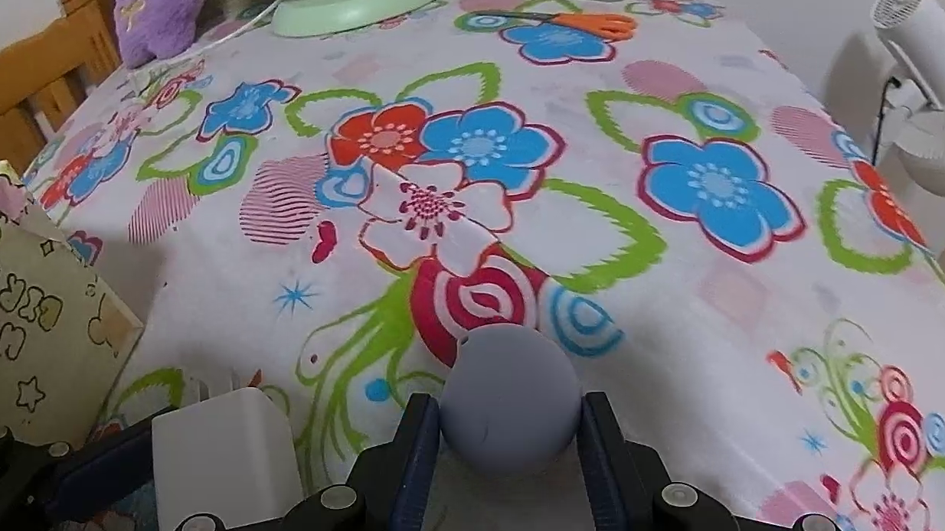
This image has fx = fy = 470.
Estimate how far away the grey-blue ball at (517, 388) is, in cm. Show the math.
True size ≈ 3.9 cm
Edge pixels: (484, 472), (540, 333)
Size in the image = √((540 - 484)² + (472 - 333)²) = 150 px
Depth = focal length × true size / size in the image = 470 × 3.9 / 150 = 12.2 cm
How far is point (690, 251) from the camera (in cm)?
17.2
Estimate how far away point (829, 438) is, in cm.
12.3
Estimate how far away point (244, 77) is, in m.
0.295
